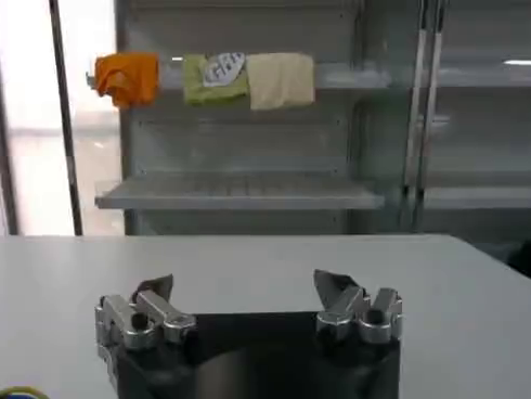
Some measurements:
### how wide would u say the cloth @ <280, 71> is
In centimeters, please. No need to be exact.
Approximately 18cm

